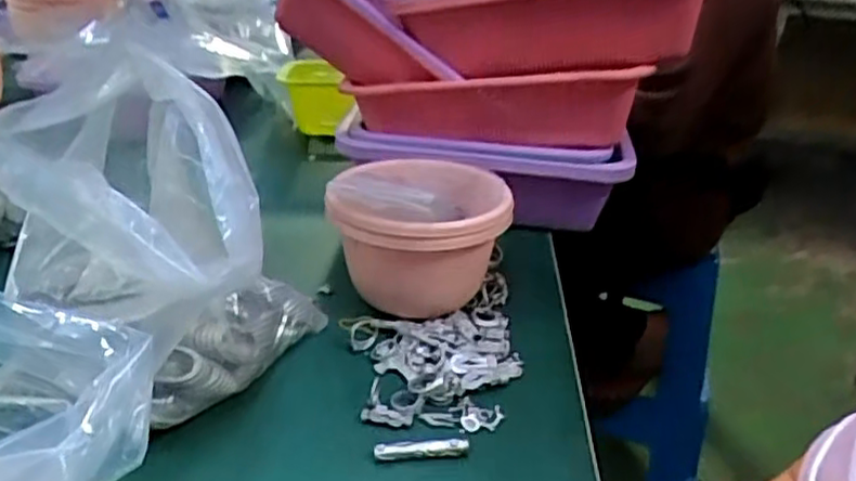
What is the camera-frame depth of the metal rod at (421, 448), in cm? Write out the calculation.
Edge pixels: (372, 453), (469, 446)
Actual size parallel to the image plane: about 6.2 cm
Size in the image = sqrt((469 - 372)^2 + (453 - 446)^2) = 97 px
Focal length: about 730 px
Depth = focal length * actual size / size in the image = 730 * 6.2 / 97 = 46.7 cm
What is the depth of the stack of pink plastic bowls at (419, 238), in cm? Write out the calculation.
Edge pixels: (326, 214), (513, 214)
Actual size parallel to the image plane: about 15.2 cm
Size in the image = 513 - 326 = 187 px
Depth = focal length * actual size / size in the image = 730 * 15.2 / 187 = 59.3 cm
